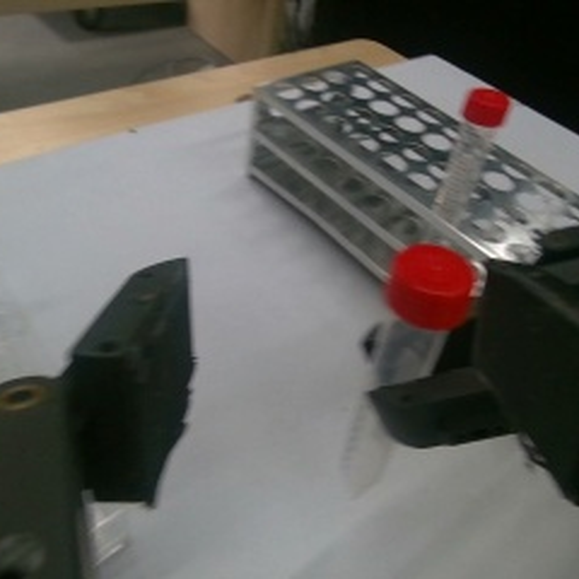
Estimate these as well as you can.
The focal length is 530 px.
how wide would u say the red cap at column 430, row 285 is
0.019 metres

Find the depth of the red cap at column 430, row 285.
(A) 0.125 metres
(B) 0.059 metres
(A) 0.125 metres

